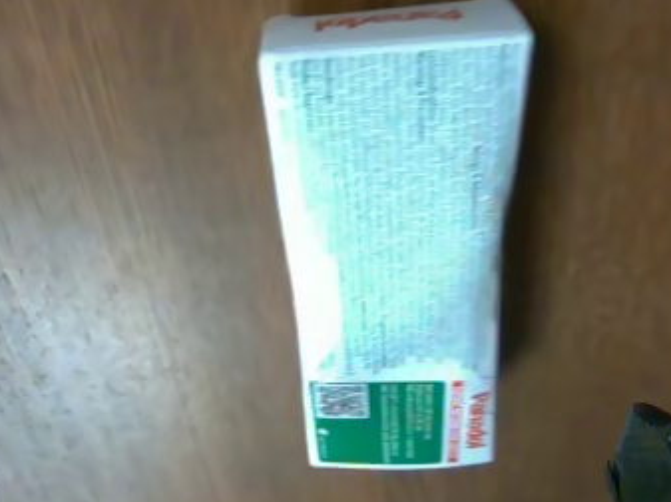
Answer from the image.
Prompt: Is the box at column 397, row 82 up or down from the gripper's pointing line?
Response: Up.

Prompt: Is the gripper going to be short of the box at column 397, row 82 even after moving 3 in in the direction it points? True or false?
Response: False.

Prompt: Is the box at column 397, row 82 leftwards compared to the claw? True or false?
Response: False.

